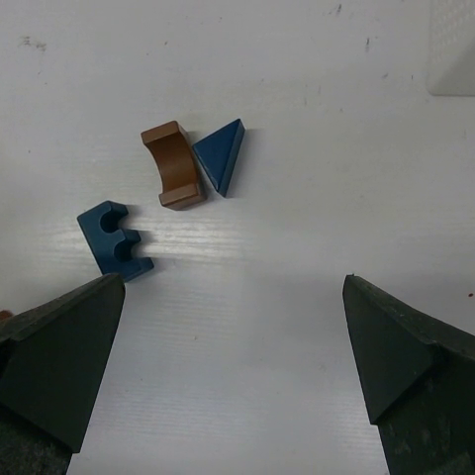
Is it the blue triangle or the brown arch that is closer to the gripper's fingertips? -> blue triangle
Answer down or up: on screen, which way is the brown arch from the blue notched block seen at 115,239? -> up
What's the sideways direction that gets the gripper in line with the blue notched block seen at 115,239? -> left
